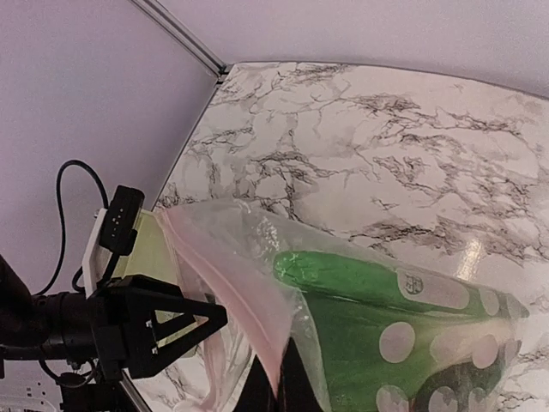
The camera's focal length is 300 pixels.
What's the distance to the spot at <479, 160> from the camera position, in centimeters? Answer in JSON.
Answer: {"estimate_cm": 28.7}
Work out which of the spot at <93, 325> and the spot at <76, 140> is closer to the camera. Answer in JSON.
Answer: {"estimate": "spot at <93, 325>"}
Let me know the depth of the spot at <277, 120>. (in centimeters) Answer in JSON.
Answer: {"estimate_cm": 48.6}
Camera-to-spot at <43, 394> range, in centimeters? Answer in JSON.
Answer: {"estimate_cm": 33.4}
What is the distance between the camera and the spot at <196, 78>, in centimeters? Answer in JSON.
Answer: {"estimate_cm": 66.9}
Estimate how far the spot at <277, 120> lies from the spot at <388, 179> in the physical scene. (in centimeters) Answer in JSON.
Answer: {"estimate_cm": 22.2}
